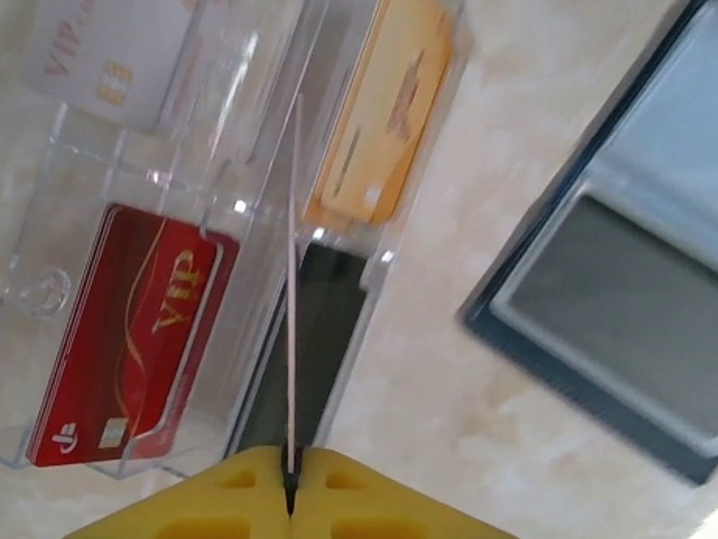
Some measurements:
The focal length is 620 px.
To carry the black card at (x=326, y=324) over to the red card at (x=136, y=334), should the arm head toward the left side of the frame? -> yes
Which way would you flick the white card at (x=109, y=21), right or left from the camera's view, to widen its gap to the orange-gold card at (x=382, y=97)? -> left
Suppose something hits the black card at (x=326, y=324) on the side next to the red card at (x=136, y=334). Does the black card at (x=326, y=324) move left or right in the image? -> right
